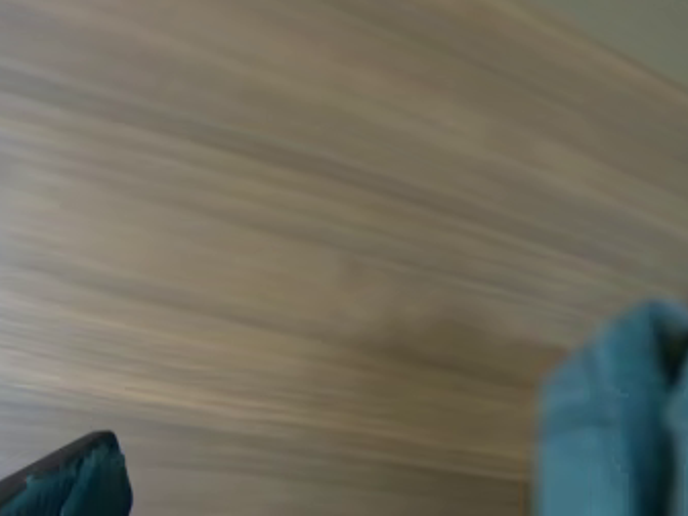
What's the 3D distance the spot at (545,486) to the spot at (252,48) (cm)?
30cm.
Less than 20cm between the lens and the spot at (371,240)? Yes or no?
No.
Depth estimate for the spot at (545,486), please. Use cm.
34cm.
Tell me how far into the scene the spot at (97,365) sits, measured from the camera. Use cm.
30cm.
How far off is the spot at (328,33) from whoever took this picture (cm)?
43cm.
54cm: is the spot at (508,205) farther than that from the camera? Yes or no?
No.
